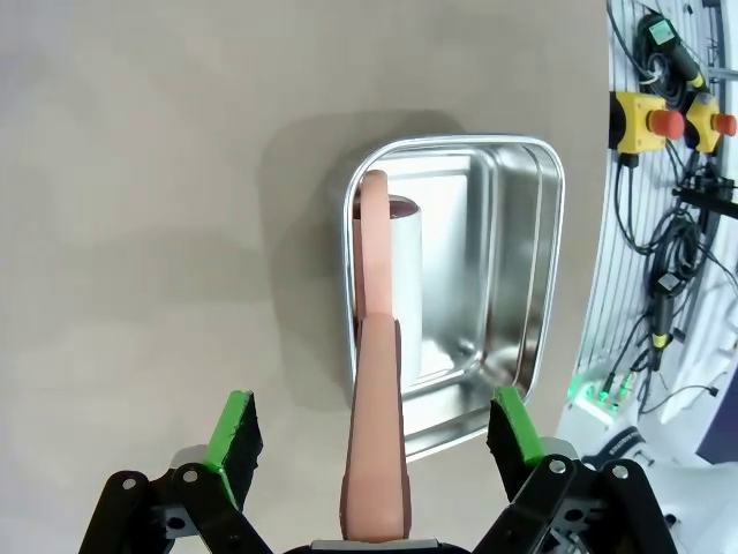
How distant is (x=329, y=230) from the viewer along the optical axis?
22.8 centimetres

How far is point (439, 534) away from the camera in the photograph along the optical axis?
15.78 inches

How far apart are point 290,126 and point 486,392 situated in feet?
0.709

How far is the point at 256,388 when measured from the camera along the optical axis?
24.7 cm

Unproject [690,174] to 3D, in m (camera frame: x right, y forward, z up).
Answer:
(0.582, 0.580, 0.197)

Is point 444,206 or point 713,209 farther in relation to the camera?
point 713,209

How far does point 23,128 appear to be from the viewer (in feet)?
0.475

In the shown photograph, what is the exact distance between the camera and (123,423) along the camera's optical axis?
0.719ft

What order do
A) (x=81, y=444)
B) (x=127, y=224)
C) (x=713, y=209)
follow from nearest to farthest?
(x=127, y=224) → (x=81, y=444) → (x=713, y=209)

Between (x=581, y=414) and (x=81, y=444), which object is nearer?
(x=81, y=444)

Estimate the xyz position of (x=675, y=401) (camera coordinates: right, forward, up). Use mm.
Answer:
(766, 816, -293)

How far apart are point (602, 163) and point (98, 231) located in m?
0.351

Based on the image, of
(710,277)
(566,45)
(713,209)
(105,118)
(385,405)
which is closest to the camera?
(385,405)

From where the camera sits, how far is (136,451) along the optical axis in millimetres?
229

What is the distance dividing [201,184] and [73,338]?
0.114m

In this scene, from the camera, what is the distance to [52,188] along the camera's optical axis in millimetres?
162

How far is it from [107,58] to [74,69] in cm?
1.8

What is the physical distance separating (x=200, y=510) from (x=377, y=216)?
0.422 ft

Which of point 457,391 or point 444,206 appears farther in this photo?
point 457,391

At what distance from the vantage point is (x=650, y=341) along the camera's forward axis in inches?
26.82

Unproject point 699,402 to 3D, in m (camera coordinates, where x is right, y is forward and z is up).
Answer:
(0.873, 0.824, -0.312)

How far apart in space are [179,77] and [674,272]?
2.689 feet

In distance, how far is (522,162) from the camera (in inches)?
8.73
